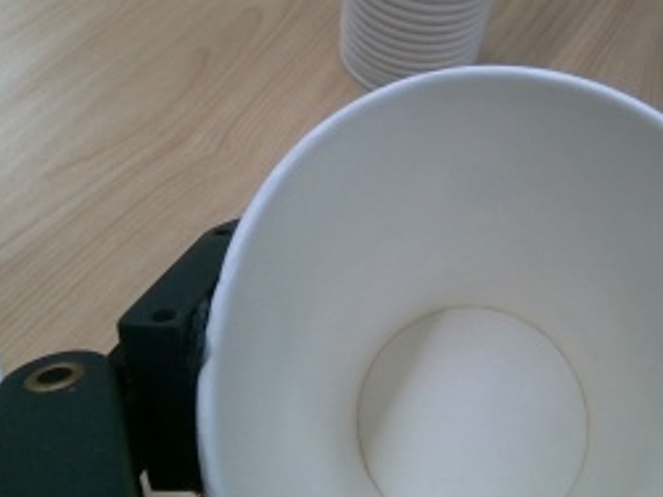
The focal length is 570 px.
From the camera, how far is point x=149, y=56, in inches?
11.5
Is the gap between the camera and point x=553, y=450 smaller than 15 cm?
yes
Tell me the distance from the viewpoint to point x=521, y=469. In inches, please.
4.2
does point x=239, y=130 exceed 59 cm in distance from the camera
no
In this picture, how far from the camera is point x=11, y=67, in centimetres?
28.6
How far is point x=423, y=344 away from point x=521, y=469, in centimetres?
3.1
